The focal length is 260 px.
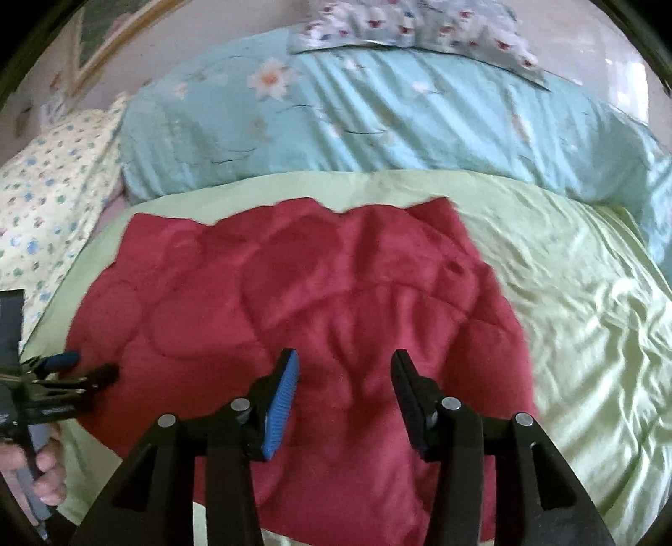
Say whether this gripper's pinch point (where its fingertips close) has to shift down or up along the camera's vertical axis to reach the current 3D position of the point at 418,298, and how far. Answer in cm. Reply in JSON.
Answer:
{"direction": "up", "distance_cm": 2.9}

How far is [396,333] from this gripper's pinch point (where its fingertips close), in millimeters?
41

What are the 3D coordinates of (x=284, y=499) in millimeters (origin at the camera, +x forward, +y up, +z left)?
(93, -105, 27)

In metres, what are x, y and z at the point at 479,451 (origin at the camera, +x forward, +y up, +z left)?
(0.052, -0.044, -0.037)

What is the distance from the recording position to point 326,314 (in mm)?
166

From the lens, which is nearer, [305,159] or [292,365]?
[292,365]

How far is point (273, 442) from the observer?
7.0 cm

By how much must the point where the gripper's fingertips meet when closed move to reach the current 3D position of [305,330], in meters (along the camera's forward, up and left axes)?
(0.030, 0.009, 0.023)

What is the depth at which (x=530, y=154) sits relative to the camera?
404 mm

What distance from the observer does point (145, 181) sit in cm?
55.4

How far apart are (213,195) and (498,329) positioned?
1.965 feet

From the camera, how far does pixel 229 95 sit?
40.6 cm

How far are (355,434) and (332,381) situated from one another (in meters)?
0.033

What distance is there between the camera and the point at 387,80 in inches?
15.02

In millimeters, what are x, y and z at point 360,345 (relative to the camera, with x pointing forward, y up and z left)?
(150, -34, -12)

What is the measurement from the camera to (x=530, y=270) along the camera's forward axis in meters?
0.274

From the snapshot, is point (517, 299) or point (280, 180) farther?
point (280, 180)

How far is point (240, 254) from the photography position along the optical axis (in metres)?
0.223

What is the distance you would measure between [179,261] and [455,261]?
27.2cm

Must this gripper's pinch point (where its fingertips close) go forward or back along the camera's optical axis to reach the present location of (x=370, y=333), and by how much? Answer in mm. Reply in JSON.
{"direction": "forward", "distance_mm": 25}

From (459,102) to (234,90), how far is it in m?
0.470

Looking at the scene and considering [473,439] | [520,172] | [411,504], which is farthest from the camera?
[520,172]

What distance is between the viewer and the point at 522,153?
0.408m

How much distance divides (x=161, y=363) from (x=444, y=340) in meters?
0.190

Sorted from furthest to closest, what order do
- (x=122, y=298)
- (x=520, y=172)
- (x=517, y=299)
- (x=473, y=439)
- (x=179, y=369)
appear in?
(x=520, y=172) → (x=517, y=299) → (x=122, y=298) → (x=179, y=369) → (x=473, y=439)

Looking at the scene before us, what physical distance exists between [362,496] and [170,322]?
17.8 centimetres

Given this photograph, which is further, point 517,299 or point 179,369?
point 517,299
